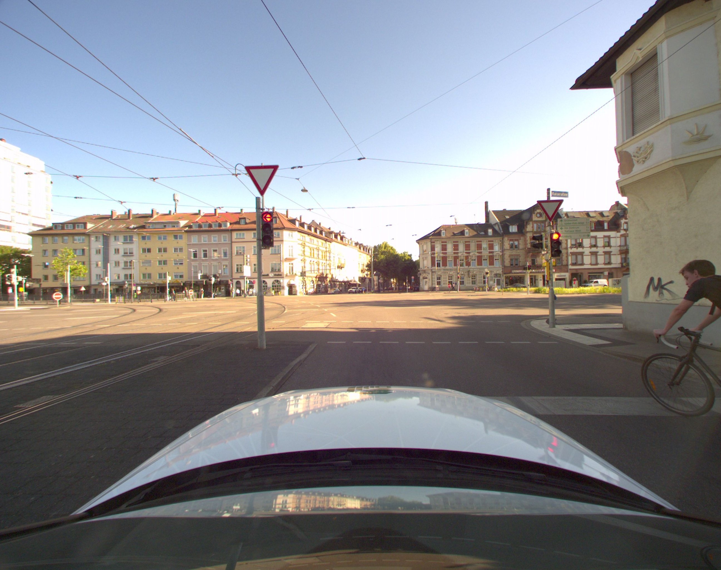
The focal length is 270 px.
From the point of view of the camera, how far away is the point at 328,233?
77.5 metres

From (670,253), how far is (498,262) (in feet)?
183

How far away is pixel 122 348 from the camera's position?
6456mm

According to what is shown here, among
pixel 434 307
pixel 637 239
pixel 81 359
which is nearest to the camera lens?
pixel 81 359

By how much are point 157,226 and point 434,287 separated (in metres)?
61.5

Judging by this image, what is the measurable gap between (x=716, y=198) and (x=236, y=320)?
48.7 feet

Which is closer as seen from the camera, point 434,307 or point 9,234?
point 434,307

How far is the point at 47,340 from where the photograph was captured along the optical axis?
8009mm

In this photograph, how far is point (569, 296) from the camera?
2408cm

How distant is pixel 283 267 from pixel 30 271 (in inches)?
2314

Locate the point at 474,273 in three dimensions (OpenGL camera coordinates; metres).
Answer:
(23.25, 2.06, -57.50)

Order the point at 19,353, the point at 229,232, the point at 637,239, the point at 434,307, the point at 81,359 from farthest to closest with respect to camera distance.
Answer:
the point at 229,232 > the point at 434,307 > the point at 637,239 > the point at 19,353 > the point at 81,359

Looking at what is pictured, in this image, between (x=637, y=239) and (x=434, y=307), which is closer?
(x=637, y=239)

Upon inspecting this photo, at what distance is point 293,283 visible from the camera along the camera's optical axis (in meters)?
58.1

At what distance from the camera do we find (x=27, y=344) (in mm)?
7336

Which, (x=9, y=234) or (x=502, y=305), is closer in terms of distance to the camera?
(x=502, y=305)

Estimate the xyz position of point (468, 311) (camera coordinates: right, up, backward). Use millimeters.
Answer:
(5493, -1449, -14429)

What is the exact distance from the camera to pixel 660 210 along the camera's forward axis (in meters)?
6.71

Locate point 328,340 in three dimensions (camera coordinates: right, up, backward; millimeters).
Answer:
(-999, -1528, -7321)

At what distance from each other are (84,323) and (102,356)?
974cm

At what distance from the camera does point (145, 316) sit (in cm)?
1455

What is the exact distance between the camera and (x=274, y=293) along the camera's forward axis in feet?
190

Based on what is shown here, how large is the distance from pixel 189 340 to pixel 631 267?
1242cm
